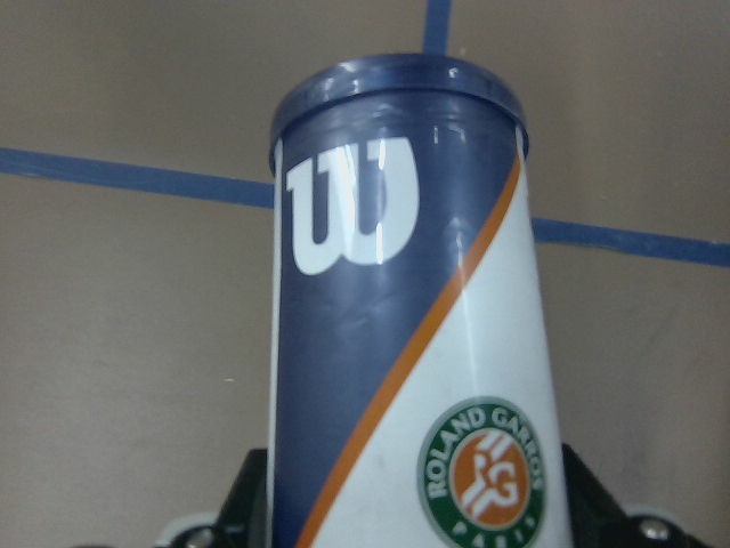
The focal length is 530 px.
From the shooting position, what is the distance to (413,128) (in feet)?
0.391

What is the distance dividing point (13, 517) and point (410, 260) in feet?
0.726

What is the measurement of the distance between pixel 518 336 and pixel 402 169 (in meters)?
0.045

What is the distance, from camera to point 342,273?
116mm

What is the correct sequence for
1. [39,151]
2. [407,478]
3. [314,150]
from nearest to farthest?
[407,478], [314,150], [39,151]

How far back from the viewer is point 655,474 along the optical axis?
0.766 ft

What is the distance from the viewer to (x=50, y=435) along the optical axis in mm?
222

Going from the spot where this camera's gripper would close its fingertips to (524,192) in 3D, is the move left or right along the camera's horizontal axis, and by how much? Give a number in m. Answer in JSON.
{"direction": "right", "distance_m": 0.026}

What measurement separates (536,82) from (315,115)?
0.133m

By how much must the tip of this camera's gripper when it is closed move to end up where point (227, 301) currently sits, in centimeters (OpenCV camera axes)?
(-7.0, -4.7, 6.1)

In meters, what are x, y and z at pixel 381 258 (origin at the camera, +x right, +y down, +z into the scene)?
(0.003, -0.004, 0.114)

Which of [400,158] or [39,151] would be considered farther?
[39,151]

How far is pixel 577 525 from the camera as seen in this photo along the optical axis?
0.123 meters

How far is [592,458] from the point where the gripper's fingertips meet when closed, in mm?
115

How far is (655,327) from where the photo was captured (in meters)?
0.229

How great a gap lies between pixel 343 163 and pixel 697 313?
0.189 metres

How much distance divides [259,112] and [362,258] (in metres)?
0.128

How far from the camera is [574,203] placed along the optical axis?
0.224m

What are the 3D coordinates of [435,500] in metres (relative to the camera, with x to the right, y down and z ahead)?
(0.013, 0.044, 0.104)

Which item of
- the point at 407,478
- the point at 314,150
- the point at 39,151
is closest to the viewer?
the point at 407,478

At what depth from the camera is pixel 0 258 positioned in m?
0.217

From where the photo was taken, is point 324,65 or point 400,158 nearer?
point 400,158

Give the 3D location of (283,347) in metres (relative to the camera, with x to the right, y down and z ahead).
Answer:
(-0.019, 0.017, 0.124)

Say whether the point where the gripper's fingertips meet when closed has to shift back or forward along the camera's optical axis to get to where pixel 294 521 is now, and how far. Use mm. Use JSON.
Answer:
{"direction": "back", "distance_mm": 49}

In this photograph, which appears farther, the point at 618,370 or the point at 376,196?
the point at 618,370

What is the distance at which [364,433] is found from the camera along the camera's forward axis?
0.108 metres
